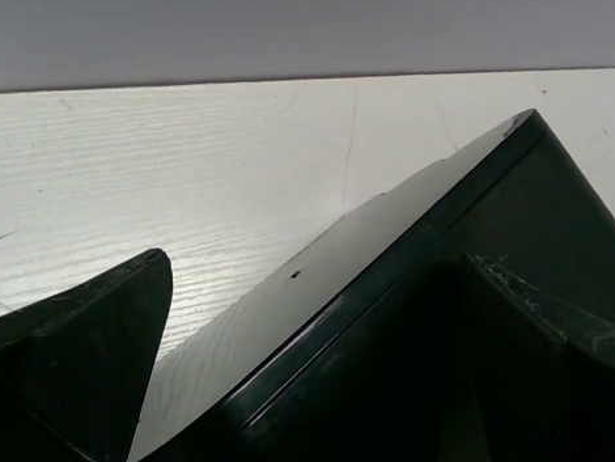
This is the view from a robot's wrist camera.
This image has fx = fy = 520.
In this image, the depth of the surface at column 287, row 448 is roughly 0.114 m.
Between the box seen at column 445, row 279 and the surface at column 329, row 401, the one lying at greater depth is the box seen at column 445, row 279.
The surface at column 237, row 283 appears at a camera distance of 0.316 m.
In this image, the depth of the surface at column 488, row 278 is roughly 0.119 m.
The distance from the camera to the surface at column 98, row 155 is 0.302 m.
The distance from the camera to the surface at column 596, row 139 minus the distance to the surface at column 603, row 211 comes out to 0.289 m.
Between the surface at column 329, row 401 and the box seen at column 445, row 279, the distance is 0.049 m.
